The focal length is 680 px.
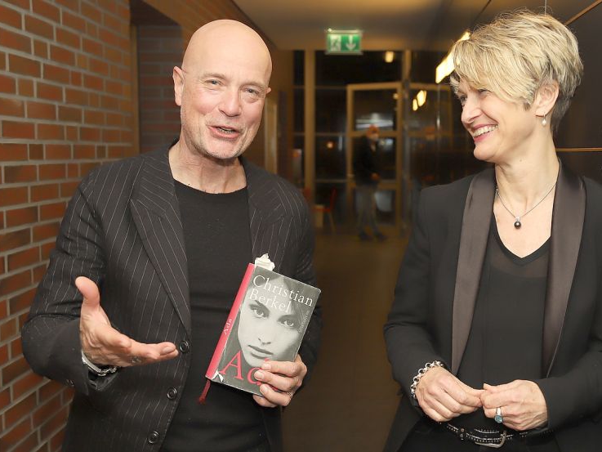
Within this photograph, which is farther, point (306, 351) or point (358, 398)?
point (358, 398)

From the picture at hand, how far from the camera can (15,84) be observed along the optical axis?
291 cm

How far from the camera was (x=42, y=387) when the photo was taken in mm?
3211

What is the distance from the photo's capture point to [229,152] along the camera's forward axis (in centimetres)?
181

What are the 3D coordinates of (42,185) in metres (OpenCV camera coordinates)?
(-1.18, -0.19, 3.17)

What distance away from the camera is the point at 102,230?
69.0 inches

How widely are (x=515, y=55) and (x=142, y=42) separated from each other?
4.79 metres

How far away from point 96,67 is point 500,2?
2253 millimetres

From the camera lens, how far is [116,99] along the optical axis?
4.15 m

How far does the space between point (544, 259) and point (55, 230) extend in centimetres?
247

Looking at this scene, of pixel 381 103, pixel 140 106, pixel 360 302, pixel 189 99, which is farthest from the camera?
pixel 381 103

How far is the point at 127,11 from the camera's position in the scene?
4397mm

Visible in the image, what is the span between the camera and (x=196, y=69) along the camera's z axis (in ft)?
6.04

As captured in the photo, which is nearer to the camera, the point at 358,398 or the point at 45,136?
the point at 45,136

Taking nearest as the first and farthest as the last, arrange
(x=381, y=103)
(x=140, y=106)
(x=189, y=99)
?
(x=189, y=99) < (x=140, y=106) < (x=381, y=103)

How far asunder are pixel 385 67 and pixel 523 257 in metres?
14.5

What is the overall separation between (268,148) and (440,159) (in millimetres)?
5815

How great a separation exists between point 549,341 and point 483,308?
17 cm

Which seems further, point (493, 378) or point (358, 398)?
point (358, 398)

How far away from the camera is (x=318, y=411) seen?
441cm

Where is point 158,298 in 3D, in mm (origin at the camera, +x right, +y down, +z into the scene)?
(-355, 181, 1714)

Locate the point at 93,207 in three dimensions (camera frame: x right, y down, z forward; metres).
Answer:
(-0.53, -0.05, 1.76)

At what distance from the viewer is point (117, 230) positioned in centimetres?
175
